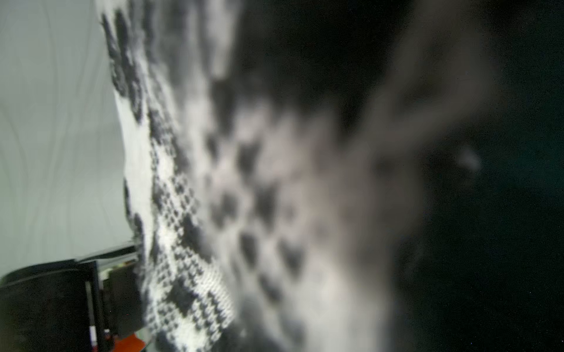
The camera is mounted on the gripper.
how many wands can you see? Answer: There are none in view.
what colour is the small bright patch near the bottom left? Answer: orange-red
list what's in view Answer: patterned fabric, black object at lower left, pale background surface, dark area on right
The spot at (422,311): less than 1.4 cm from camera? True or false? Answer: false
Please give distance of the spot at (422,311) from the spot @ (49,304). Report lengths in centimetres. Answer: 21.5 cm
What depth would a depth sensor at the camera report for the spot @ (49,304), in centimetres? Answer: 13.3 cm
